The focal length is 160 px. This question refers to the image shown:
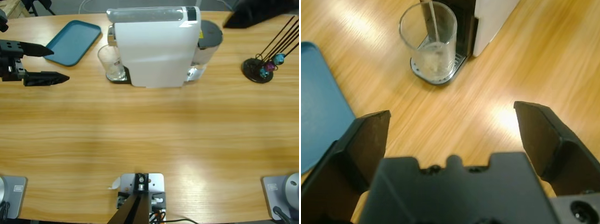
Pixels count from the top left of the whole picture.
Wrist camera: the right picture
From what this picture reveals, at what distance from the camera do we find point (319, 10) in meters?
0.357

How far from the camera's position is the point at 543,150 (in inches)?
3.36

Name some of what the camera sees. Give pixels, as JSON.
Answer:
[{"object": "clear glass", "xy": [428, 44]}]

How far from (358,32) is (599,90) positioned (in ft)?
1.578

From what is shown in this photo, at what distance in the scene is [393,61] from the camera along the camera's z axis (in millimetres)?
320

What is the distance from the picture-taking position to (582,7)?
34.1cm

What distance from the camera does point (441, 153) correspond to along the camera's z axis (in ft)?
0.894

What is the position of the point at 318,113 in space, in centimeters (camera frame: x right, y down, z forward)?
(-24.3, 0.4, 29.4)

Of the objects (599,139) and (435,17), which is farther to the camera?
(599,139)

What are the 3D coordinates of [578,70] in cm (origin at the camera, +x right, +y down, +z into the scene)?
(24.1, -7.8, 30.5)

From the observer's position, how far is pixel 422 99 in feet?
0.980

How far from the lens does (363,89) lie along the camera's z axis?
0.307m

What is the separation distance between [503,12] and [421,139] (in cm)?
26.0

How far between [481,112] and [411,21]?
17.5cm

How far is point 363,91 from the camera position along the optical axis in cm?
30.6

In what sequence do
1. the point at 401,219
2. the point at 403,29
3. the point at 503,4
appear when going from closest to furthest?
the point at 401,219
the point at 403,29
the point at 503,4

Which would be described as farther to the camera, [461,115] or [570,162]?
[461,115]

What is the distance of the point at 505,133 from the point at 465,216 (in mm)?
256
